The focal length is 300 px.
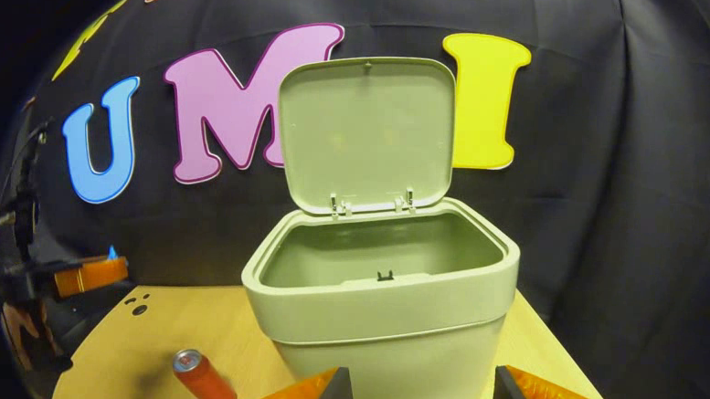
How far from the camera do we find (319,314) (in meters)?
0.166

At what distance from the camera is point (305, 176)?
332mm

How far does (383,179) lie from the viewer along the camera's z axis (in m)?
0.332

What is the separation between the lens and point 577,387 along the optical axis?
26.9cm

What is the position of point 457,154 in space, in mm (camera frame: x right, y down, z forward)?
(180, -97, 505)

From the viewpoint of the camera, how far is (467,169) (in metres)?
0.517

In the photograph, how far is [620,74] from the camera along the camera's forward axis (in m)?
0.380

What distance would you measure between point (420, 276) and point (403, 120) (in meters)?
0.206

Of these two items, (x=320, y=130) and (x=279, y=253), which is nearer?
(x=279, y=253)

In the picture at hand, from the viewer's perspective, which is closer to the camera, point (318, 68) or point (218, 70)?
point (318, 68)

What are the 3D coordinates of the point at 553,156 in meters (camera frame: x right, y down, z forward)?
(0.382, -0.116, 0.485)

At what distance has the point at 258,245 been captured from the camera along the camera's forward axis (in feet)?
2.066

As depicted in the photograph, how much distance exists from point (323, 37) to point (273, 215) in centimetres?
39.3

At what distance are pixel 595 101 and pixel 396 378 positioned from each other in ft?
2.116

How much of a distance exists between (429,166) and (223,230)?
19.29 inches

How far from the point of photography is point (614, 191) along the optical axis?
0.453 m

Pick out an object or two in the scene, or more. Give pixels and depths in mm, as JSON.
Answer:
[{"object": "bin", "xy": [384, 313], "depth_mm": 165}, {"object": "orange pop can", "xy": [204, 379], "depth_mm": 311}]

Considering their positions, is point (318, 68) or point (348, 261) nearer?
point (318, 68)
